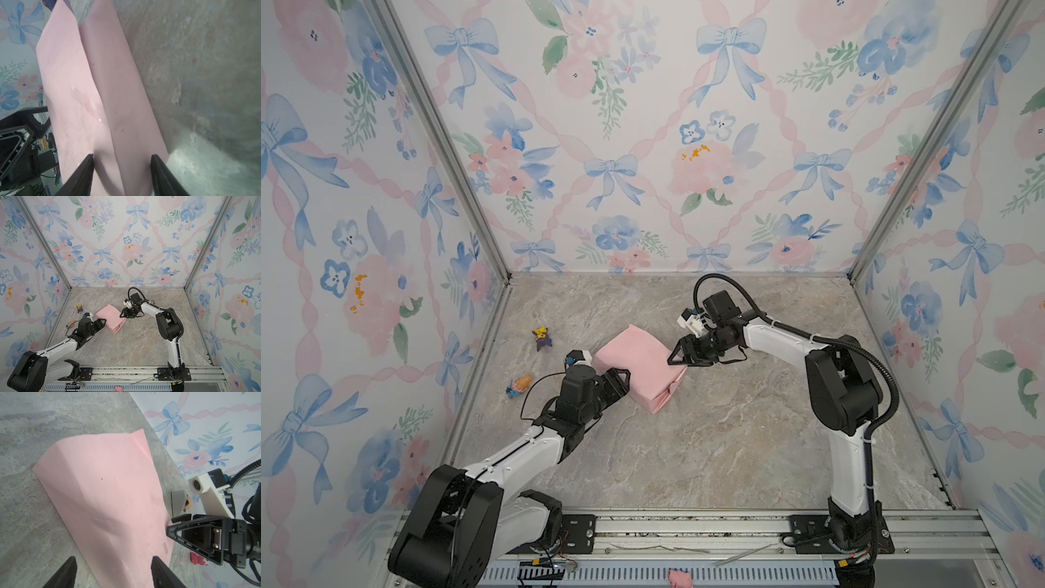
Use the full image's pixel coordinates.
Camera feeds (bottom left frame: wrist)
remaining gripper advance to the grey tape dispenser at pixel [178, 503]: 31.6 cm
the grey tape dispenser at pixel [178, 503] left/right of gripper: Right
